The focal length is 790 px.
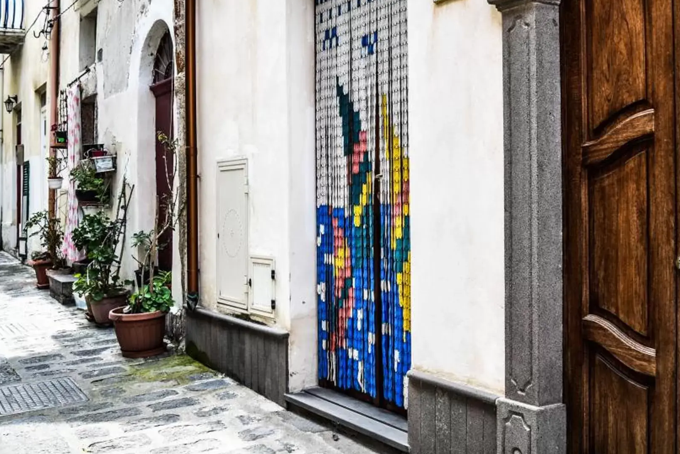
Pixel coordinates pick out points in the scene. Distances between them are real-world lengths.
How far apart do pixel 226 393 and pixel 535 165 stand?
368 centimetres

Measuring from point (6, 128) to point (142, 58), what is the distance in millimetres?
11815

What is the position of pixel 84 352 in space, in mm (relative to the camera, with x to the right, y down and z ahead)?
(-2529, 1241, 8071)

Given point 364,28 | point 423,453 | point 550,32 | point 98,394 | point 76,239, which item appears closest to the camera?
point 550,32

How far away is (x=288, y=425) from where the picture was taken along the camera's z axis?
18.2ft

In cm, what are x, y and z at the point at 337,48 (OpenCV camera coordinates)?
(-2, -129, 570)

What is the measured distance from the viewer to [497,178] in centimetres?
393

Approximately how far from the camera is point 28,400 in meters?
6.33

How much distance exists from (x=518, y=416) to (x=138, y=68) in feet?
23.0

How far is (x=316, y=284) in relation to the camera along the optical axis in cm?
603

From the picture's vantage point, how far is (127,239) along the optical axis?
9833 millimetres

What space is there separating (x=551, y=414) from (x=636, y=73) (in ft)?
5.23

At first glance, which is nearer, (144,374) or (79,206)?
(144,374)

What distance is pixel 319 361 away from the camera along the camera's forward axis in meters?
5.99

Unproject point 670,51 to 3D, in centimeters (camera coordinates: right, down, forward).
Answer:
(138, -73, 321)

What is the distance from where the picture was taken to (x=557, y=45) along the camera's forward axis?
365 centimetres

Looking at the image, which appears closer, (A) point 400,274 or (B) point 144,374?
(A) point 400,274

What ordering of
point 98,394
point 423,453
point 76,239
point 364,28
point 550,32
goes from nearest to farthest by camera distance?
1. point 550,32
2. point 423,453
3. point 364,28
4. point 98,394
5. point 76,239

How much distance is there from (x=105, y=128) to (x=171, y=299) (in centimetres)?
365

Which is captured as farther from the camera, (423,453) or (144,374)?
(144,374)

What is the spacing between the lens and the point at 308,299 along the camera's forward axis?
6.02 metres

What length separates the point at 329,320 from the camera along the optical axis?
5.86 metres

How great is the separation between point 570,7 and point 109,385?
493cm
